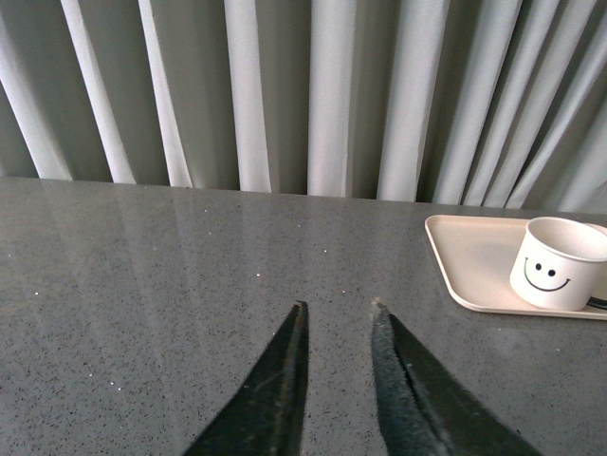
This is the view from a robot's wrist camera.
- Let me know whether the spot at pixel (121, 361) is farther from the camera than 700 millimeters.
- no
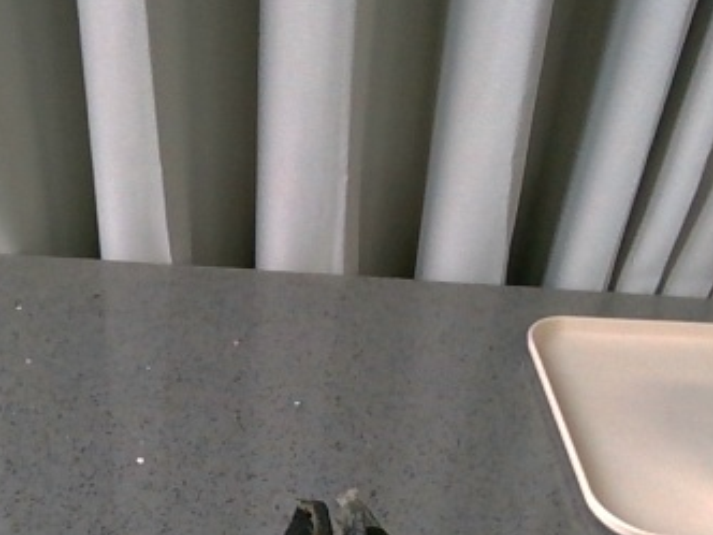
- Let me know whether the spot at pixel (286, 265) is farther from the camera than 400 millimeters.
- yes
